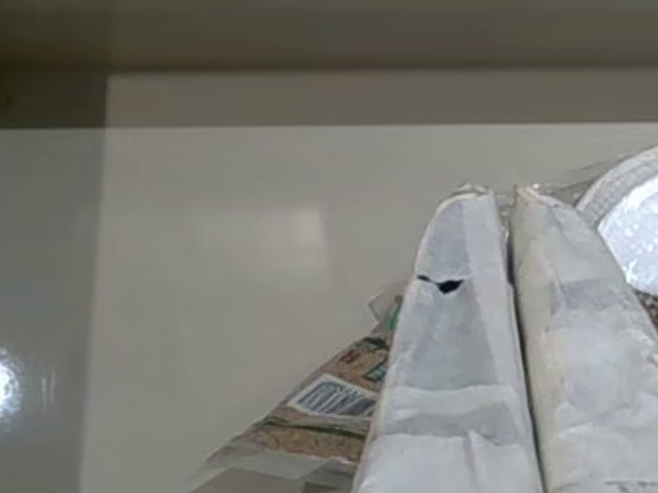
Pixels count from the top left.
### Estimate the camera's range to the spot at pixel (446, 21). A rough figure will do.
around 49cm

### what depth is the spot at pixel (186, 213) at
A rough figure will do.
around 54cm

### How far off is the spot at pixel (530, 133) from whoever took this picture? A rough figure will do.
around 54cm

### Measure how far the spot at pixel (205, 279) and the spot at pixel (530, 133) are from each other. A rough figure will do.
around 18cm

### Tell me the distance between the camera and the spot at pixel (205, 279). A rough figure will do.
around 53cm

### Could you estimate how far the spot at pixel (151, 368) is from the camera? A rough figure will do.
around 52cm

